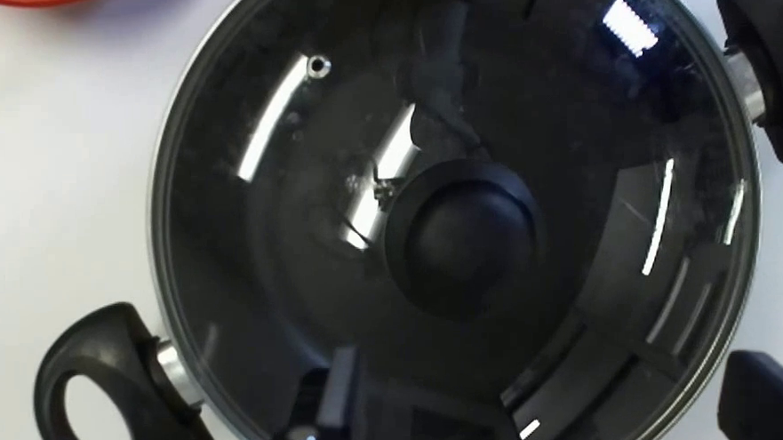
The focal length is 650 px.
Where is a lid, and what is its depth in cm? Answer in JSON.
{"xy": [455, 187], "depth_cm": 22.7}
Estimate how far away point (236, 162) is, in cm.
26.1
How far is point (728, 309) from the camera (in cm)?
27.4
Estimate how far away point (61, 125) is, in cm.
35.8
